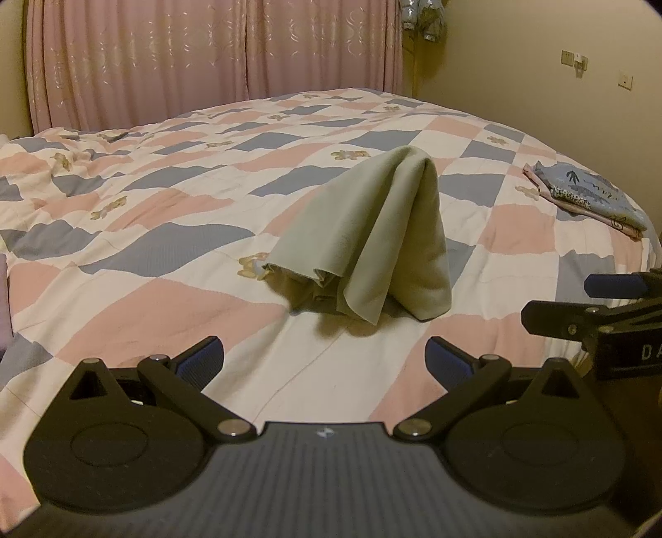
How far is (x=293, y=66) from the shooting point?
168.2 cm

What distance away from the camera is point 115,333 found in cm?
22.0

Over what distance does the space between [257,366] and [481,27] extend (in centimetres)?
234.9

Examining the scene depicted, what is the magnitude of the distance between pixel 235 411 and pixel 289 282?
140 mm

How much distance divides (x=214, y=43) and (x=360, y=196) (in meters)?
1.854

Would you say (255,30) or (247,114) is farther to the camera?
(255,30)

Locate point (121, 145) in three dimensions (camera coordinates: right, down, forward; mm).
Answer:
(-710, -416, 845)

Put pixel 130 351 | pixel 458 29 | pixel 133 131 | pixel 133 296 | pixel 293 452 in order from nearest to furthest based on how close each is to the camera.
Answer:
1. pixel 293 452
2. pixel 130 351
3. pixel 133 296
4. pixel 133 131
5. pixel 458 29

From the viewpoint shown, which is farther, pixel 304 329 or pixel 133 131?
pixel 133 131

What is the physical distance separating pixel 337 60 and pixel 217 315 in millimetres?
2090

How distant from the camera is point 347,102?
3.932 feet

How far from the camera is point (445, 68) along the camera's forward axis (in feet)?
6.123

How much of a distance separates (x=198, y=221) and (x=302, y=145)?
357 mm

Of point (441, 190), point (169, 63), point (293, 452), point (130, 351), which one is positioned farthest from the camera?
point (169, 63)

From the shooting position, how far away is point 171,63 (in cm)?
136.3

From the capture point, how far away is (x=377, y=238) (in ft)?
0.755

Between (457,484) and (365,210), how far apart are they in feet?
0.675

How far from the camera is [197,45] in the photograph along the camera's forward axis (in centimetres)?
137.0

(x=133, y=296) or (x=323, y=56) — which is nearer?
(x=133, y=296)

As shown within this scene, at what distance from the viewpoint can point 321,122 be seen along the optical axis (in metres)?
0.905

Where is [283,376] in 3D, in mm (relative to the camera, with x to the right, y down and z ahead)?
(-31, 83, 218)

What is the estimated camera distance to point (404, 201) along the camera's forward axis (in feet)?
0.729

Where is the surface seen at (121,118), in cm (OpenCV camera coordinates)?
(-121.9, -87.6, 140.6)
